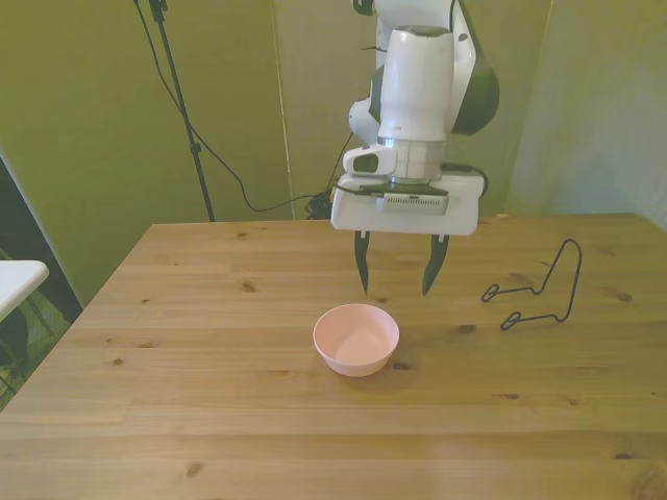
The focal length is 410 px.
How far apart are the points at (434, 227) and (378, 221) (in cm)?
7.5
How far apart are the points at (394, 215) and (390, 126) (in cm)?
11.5
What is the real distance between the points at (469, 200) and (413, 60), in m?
0.189
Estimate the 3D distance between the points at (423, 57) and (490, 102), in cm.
14.4
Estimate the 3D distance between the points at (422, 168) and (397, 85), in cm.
10.1
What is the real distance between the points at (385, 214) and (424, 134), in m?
0.115
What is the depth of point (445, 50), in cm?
47.1
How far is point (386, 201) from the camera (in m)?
0.550
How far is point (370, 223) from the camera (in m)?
0.558
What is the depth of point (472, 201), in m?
0.543
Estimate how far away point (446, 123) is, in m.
0.577
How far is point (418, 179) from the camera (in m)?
0.525
